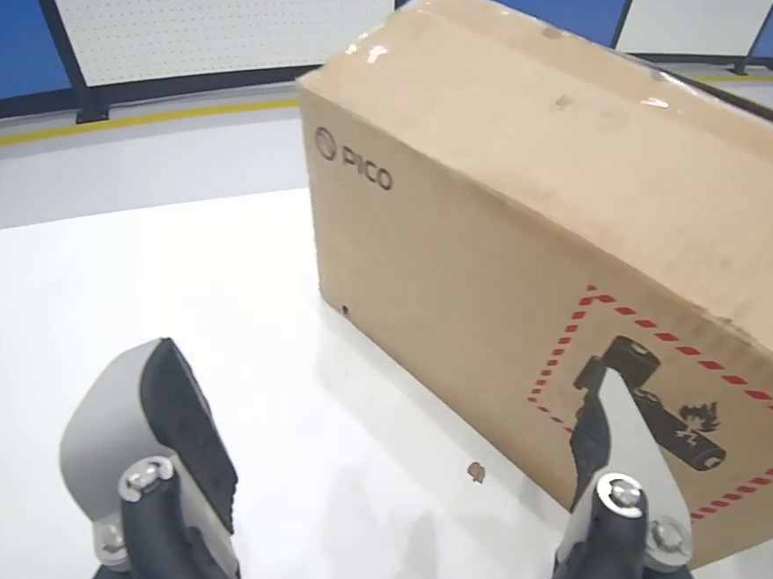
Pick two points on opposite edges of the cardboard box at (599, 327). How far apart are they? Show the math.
Physical span: about 22.5 cm
Endpoints: (539, 484), (693, 85)
Span in the image = sqrt((693 - 539)^2 + (484 - 85)^2) = 428 px
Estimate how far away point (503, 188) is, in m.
0.17
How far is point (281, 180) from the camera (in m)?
1.65
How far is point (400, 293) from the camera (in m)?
0.26
